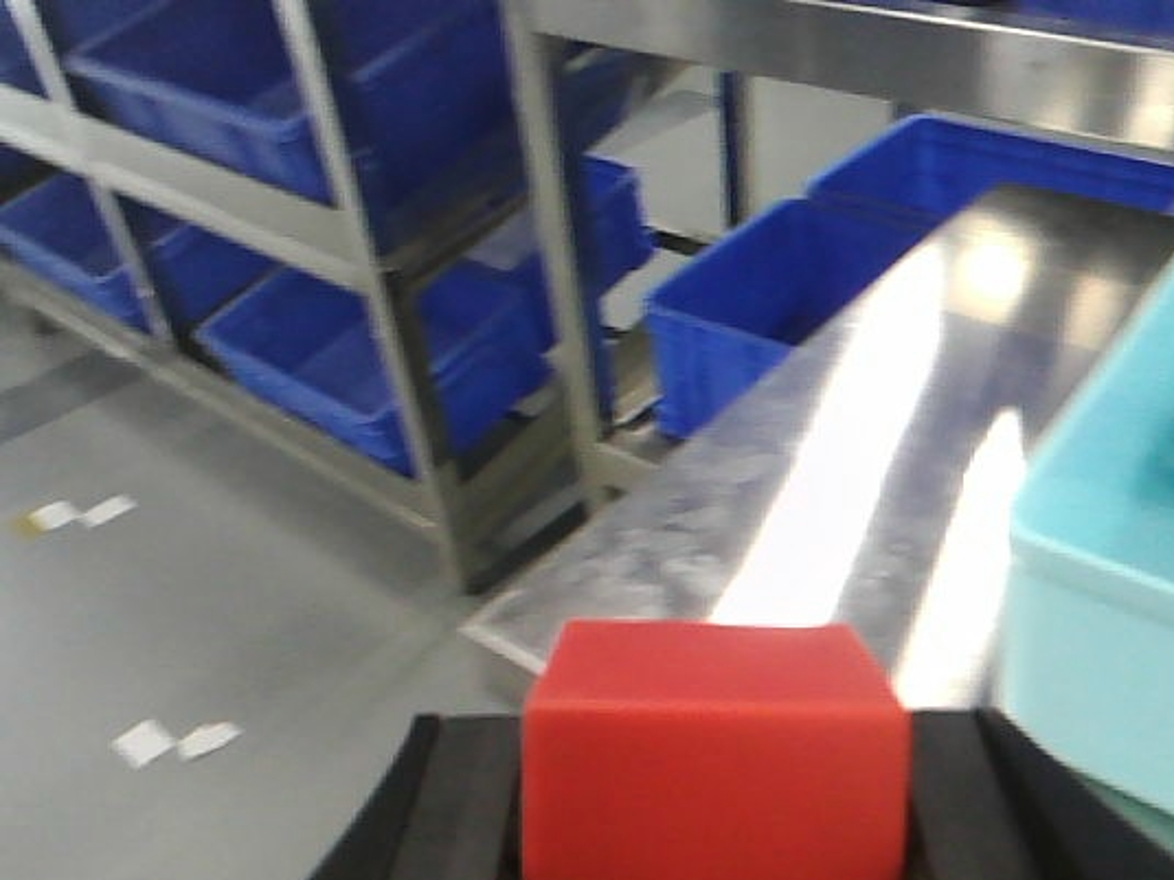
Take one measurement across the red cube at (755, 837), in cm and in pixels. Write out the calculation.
Actual span ~ 3.3 cm
Edges: (523, 837), (905, 837)
Span in pixels = 905 - 523 = 382 px
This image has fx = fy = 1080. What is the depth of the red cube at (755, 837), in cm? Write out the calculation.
Distance from the camera = focal length * actual span / span in pixels = 1080 * 3.3 / 382 = 9.3 cm
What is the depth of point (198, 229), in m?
1.777
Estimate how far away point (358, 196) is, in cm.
118.2
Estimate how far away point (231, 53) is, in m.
1.530
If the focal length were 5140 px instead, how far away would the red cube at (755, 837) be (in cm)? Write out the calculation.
Distance from the camera = focal length * actual span / span in pixels = 5140 * 3.3 / 382 = 44.4 cm
